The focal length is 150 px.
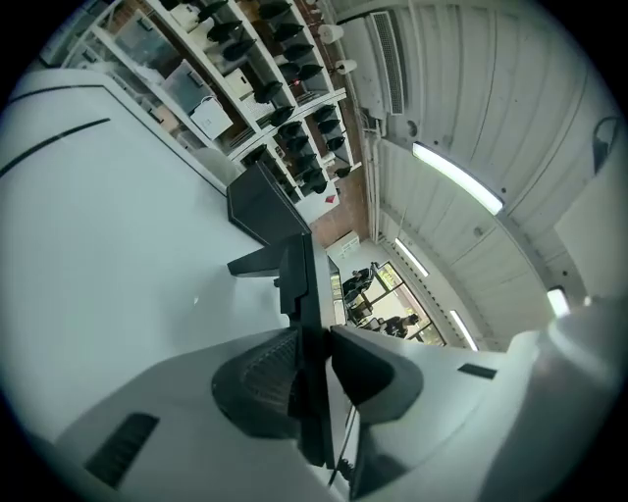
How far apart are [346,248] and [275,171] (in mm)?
3983

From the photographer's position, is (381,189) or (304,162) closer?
(304,162)

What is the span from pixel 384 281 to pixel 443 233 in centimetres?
306.1

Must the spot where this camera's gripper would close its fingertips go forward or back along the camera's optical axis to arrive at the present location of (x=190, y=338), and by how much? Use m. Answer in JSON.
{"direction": "back", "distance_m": 0.028}

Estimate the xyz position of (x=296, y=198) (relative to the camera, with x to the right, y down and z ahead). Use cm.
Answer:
(-25.3, -84.4, 217.5)

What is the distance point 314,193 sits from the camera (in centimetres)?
218.0

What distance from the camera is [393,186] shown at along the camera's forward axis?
3.105m

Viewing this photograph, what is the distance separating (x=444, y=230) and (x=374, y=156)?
6.563 ft

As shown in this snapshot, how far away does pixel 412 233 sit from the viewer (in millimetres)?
3366

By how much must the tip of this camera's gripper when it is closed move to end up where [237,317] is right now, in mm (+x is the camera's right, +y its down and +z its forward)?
(-84, 11, 23)

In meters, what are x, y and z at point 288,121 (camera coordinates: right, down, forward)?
(-0.249, -1.358, 1.203)

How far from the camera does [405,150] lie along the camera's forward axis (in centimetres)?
186.7

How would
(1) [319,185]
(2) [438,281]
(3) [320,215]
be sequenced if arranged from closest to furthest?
(1) [319,185]
(3) [320,215]
(2) [438,281]

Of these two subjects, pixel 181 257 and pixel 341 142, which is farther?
pixel 341 142

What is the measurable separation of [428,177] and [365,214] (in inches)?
100.24

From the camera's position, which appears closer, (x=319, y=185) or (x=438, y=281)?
(x=319, y=185)

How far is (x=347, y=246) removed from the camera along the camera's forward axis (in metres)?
5.051

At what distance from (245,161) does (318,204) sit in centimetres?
134.3

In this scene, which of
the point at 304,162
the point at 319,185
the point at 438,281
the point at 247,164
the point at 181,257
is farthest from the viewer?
the point at 438,281

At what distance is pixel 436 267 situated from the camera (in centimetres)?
285.9

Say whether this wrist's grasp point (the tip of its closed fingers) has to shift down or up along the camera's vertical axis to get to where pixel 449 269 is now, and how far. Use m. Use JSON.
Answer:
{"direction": "down", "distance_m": 0.308}

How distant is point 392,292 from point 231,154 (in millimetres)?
5737

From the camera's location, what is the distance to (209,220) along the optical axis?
0.178m

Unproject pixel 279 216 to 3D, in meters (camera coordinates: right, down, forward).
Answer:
(-0.063, -0.069, 0.263)

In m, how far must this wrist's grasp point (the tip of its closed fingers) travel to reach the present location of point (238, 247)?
0.169

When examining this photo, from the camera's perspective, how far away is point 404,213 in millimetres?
3185

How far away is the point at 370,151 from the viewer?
2390mm
